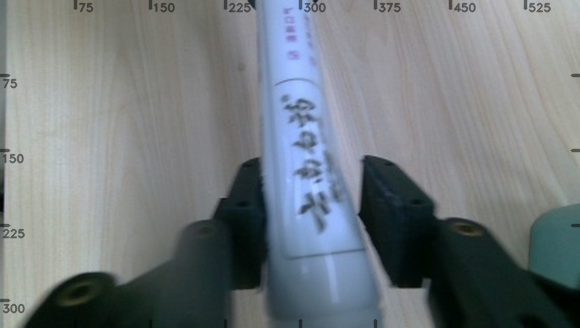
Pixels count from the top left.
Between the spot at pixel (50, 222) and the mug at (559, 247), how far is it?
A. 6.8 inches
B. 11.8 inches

B

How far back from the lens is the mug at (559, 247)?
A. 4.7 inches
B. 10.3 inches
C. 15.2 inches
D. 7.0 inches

D

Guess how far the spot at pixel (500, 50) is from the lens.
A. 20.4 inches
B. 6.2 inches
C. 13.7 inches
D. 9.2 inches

D

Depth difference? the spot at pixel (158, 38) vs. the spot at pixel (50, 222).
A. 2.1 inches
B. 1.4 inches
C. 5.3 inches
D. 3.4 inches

B

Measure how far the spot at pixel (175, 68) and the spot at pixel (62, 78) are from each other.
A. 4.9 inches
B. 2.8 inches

B

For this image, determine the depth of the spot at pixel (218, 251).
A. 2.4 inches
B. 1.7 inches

A

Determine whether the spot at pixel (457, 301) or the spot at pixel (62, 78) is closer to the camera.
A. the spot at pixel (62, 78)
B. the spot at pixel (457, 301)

B

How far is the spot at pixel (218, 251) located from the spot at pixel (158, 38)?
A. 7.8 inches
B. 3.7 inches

A

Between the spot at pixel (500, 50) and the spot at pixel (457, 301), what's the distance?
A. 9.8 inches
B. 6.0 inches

A

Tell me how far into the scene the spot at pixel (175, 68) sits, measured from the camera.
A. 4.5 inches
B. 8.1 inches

B

